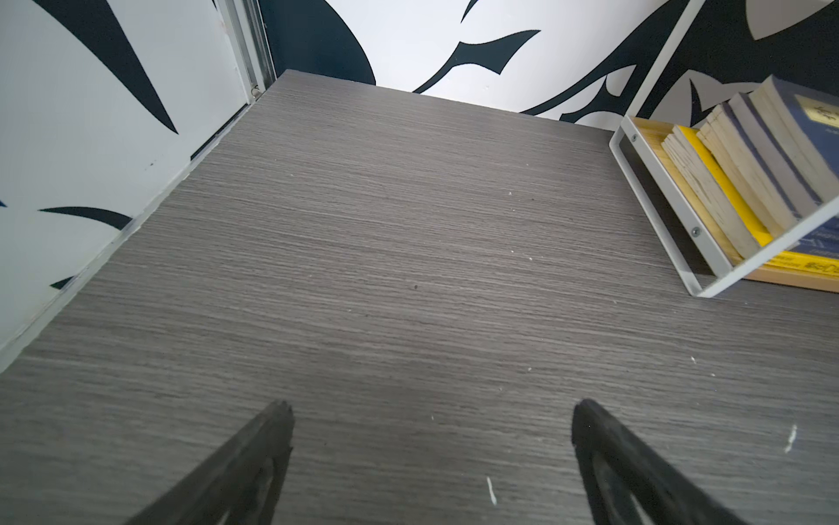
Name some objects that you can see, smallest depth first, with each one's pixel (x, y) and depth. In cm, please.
- white metal bookshelf: [726, 274]; 20.5 cm
- book: [721, 133]; 25.4 cm
- book: [696, 163]; 25.5 cm

